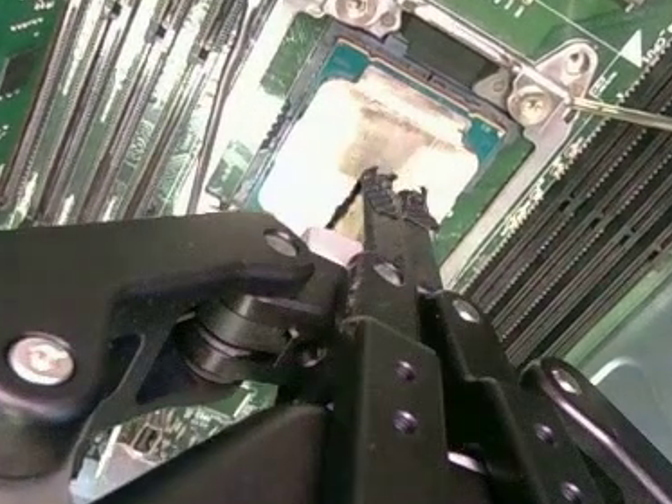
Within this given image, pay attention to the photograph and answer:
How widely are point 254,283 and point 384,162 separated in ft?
0.247

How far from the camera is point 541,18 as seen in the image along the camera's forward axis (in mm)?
158

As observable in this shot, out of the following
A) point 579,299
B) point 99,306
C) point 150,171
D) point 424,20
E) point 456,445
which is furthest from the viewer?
point 579,299

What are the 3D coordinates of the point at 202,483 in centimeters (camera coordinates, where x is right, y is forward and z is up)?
(-1.3, 6.8, -2.2)

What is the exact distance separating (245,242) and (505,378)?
1.81 inches

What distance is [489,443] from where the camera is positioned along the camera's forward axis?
3.71 inches

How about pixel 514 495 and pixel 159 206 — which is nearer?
pixel 514 495

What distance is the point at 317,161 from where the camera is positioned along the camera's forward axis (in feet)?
0.558

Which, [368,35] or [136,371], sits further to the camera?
[368,35]

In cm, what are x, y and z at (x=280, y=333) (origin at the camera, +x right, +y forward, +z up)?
(-0.9, 11.0, -1.3)

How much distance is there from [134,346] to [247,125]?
8.7 centimetres

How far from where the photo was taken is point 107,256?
0.088 metres

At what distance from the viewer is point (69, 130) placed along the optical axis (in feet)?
0.561

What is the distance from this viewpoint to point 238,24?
0.158m

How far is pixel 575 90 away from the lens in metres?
0.167

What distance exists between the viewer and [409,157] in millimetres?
169

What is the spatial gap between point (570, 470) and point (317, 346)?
42 millimetres

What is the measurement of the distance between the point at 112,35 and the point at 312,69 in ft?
0.148

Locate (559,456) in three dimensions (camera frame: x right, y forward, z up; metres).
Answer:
(0.029, 0.091, -0.026)

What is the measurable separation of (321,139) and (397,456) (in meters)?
0.104

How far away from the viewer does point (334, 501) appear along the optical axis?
0.226ft

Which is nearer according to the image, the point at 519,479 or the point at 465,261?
the point at 519,479

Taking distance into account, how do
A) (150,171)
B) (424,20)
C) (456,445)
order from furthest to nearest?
(150,171) → (424,20) → (456,445)
